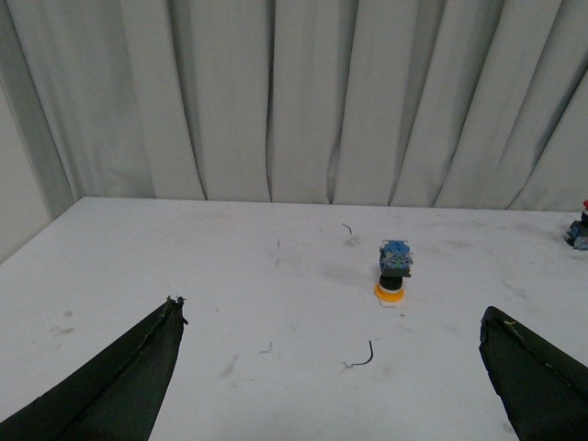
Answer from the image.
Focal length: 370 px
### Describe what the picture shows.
A robot's two dark gripper fingers reach over a white table with a small blue and black object on an orange base, another small dark object at the right edge, and a pale curtain behind.

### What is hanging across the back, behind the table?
It is a pale grey curtain with vertical folds.

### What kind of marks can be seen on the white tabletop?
Thin dark lines and faint smudges

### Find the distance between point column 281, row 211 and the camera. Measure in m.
About 0.680 m.

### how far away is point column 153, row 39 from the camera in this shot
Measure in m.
Maybe 0.518 m.

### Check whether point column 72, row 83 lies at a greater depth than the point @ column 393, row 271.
yes

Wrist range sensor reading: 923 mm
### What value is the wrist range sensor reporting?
923 mm

